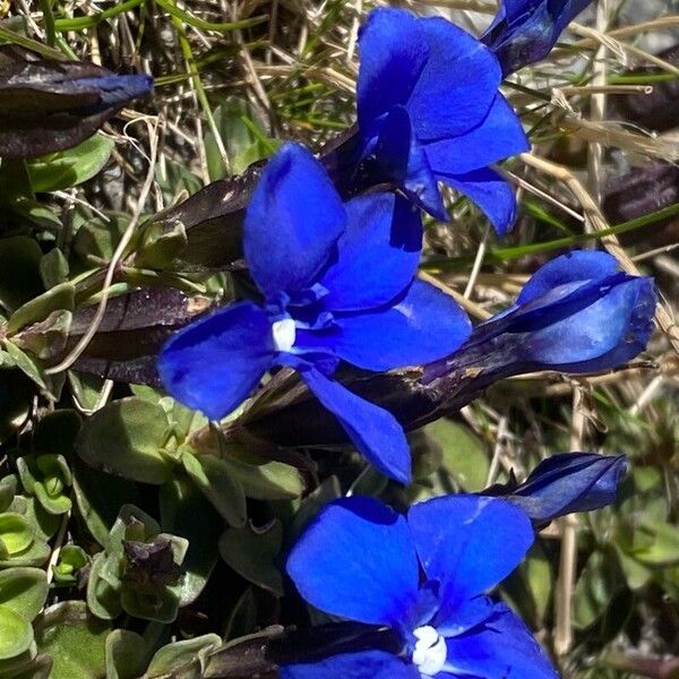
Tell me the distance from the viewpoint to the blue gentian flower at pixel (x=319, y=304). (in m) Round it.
0.12 metres.

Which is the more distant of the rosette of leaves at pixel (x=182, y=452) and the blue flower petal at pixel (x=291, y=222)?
The rosette of leaves.

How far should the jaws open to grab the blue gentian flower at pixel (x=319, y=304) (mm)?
19 millimetres.

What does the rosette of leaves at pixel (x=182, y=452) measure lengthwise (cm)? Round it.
2 centimetres.

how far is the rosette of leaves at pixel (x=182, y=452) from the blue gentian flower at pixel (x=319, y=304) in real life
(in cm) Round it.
3 centimetres.

